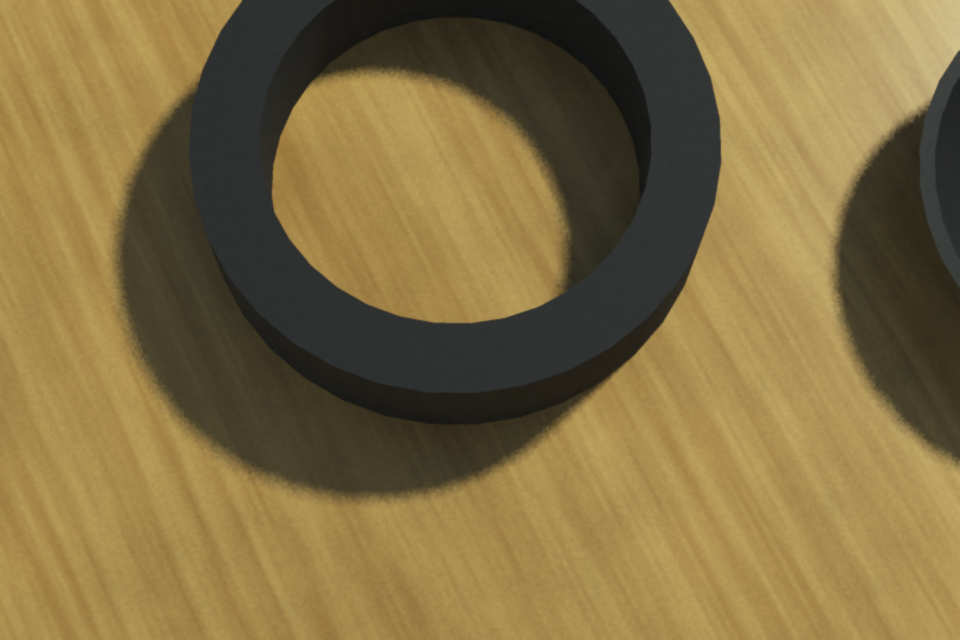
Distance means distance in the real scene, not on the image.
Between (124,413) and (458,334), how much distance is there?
0.071 metres

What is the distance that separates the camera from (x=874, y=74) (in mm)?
375

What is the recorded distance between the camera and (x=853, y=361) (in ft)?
1.167

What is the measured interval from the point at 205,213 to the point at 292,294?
0.077 feet

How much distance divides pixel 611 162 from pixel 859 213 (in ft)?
0.171

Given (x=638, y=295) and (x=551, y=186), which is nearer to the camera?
(x=638, y=295)

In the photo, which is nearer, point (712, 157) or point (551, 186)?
point (712, 157)

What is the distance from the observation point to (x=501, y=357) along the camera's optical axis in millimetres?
330

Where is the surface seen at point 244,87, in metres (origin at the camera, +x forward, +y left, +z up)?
(0.346, 0.046, 0.045)

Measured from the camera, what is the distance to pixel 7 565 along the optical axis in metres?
0.341

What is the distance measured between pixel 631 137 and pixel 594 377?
5.5 centimetres

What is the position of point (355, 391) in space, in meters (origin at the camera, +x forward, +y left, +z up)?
(0.341, 0.024, -0.014)

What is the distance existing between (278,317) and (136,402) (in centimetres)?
4.0

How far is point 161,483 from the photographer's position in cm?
34.7

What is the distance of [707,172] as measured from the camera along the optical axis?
0.342 m

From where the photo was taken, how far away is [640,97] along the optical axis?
1.151 feet

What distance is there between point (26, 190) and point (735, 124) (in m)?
0.148

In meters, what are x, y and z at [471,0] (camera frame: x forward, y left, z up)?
(0.370, 0.002, 0.067)

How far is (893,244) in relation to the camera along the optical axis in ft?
1.192

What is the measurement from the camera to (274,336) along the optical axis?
0.340 m
